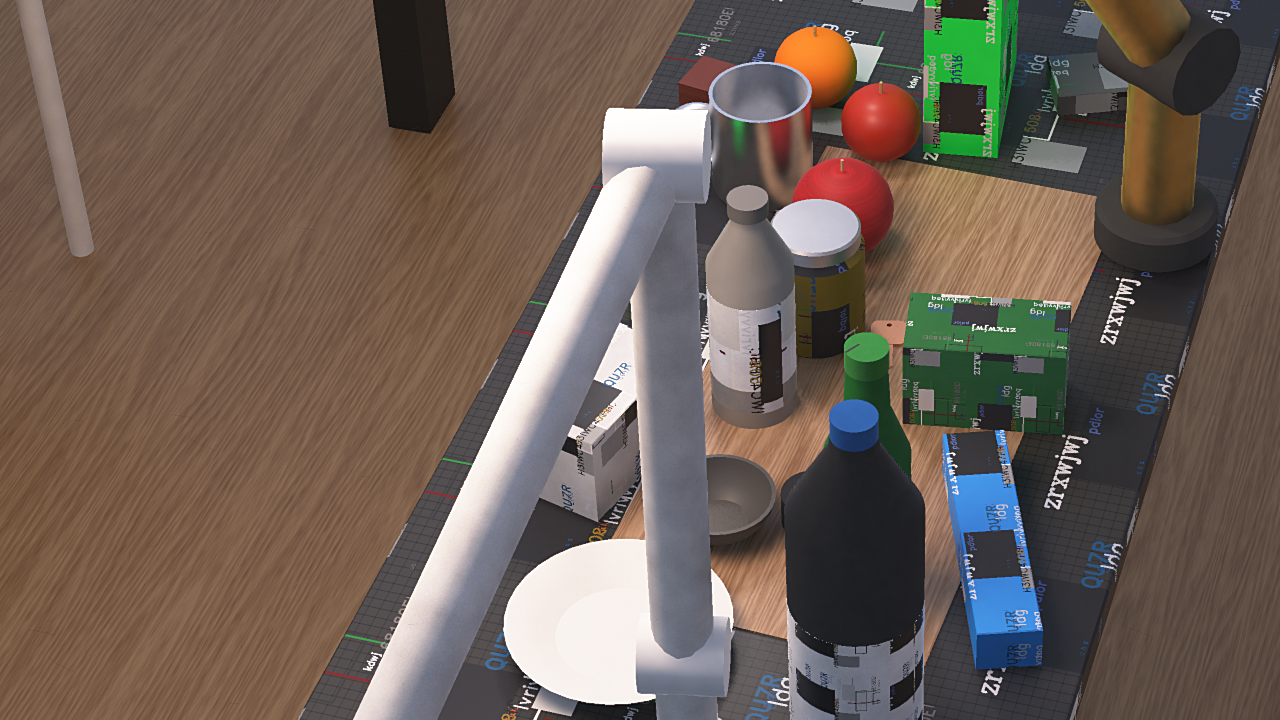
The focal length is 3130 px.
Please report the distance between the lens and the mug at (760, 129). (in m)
Roughly 2.50 m from the viewpoint.
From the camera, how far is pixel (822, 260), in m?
I'd say 2.35 m.
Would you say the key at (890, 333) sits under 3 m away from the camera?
yes
